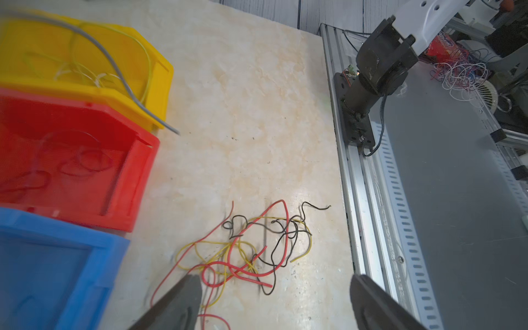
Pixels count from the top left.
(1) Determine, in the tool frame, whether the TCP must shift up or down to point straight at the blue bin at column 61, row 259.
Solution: Down
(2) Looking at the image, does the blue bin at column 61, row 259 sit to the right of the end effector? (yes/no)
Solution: No
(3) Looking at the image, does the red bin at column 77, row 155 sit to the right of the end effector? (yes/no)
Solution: No
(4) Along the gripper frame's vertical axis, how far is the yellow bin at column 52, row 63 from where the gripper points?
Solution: 10.2 cm up
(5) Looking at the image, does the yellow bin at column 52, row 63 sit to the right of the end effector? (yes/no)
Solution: No
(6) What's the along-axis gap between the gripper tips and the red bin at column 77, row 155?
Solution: 16.4 cm
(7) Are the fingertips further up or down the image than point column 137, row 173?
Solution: Down
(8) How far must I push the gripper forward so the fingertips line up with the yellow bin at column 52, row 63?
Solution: 24.2 cm
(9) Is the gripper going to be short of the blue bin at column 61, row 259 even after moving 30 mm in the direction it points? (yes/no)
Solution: Yes
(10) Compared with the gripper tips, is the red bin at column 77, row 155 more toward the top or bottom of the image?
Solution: Top
